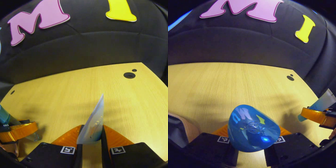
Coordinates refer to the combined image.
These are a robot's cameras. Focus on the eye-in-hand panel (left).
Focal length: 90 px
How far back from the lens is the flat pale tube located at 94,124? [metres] 0.108 m
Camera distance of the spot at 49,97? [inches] 13.7 in
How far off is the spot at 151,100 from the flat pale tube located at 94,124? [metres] 0.216 m
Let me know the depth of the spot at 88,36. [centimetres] 32.3 cm
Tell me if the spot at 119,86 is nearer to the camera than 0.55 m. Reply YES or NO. YES
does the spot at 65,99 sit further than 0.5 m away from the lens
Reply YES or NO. NO
